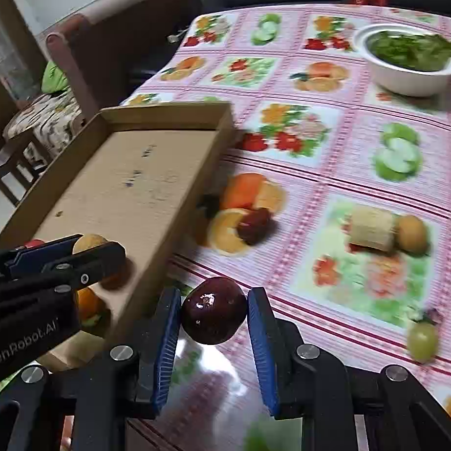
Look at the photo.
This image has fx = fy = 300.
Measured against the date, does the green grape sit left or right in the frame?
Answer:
right
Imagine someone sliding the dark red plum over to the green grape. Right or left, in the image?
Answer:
right
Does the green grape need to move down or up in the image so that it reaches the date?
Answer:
up
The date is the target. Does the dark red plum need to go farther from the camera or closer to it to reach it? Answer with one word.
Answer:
farther
